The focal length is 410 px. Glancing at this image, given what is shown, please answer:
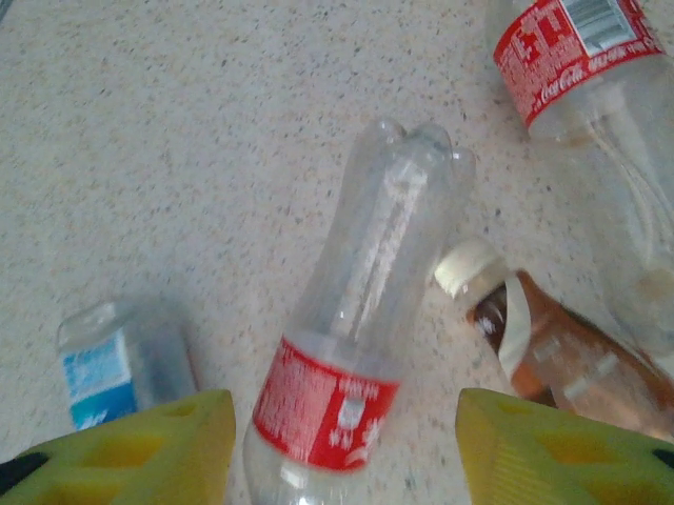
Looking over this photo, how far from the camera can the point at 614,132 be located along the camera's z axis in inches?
6.87

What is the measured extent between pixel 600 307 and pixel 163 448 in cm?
21.9

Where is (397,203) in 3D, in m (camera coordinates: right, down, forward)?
(0.027, -0.024, 0.188)

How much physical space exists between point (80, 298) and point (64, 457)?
26.4cm

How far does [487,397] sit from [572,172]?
0.535 ft

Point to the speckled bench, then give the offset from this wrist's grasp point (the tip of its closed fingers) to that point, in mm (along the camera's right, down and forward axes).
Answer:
(158, 158), offset (-128, -104, 196)

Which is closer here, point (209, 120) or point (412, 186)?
point (412, 186)

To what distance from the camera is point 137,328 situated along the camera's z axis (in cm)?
22.4

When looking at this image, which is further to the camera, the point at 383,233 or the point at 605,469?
the point at 383,233

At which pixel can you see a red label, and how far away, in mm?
[329, 407], 178 mm

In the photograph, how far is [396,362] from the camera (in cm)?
19.6

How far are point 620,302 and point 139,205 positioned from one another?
297 mm

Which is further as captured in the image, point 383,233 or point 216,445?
point 383,233

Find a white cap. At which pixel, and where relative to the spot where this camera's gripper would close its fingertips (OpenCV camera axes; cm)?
(472, 269), offset (6.3, -2.8, 10.6)

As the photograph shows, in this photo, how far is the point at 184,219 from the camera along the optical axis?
0.28m

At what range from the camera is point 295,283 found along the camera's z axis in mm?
252

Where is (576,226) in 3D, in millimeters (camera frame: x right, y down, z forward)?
(127, -16, 219)

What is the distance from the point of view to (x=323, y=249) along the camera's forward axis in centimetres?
24.7

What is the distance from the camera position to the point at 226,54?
28.8 cm

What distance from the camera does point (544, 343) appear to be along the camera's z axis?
0.18m
